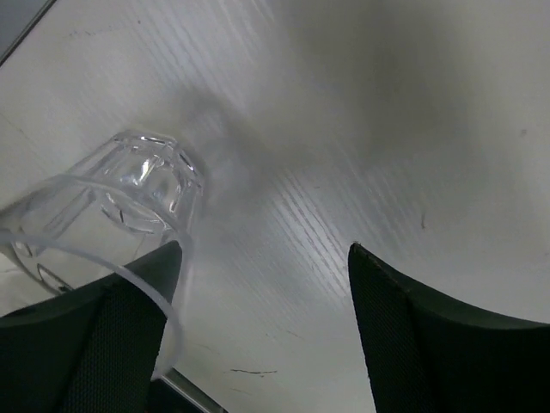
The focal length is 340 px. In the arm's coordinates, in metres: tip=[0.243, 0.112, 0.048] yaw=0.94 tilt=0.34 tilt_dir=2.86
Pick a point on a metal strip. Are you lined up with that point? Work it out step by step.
Metal strip: at (193, 391)
Spot straight below the gripper: (272, 202)
Gap right in the picture ≈ -0.078 m
Gap up in the picture ≈ -0.223 m
Picture right, in the arm's axes = (cos(yaw), sin(yaw)) = (cos(0.94), sin(0.94)) = (0.590, 0.808)
Picture up, in the arm's axes = (-sin(yaw), cos(yaw)) = (-0.808, 0.590)
Move = gap right · picture right + gap up · picture up = -0.078 · (0.590, 0.808) + (-0.223) · (-0.808, 0.590) = (0.134, -0.195) m
Target = tip + move = (0.243, 0.112) + (0.134, -0.195) = (0.377, -0.083) m
Distance to move = √(0.134² + (-0.195)²) = 0.237 m
Lined up (within 0.02 m)? 0.237 ≥ 0.02, so no
